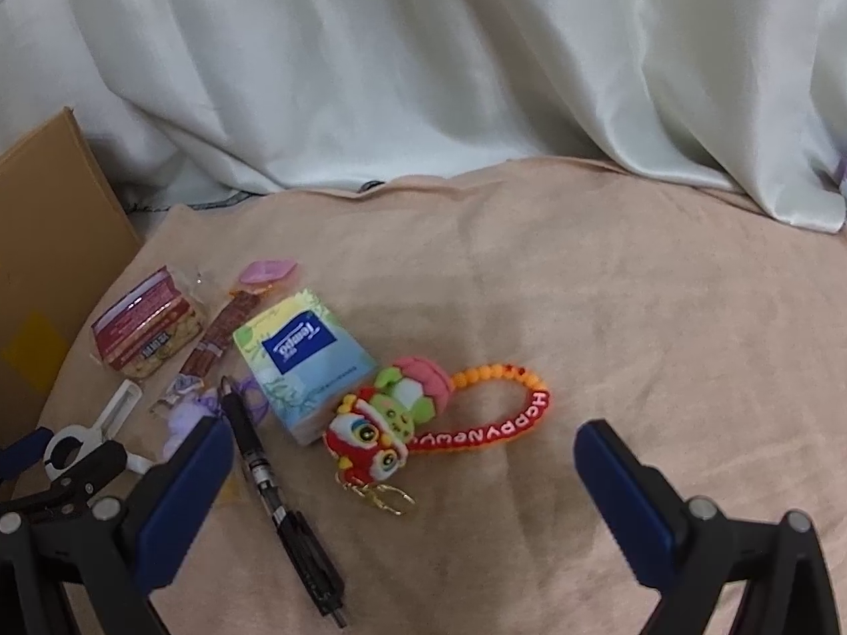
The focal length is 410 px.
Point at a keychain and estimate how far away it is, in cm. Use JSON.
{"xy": [370, 437], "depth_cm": 14.4}
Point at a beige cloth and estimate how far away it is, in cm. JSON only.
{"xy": [477, 606], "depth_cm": 12.1}
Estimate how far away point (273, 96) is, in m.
0.291
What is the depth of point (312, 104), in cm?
30.3
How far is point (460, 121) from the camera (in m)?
0.314
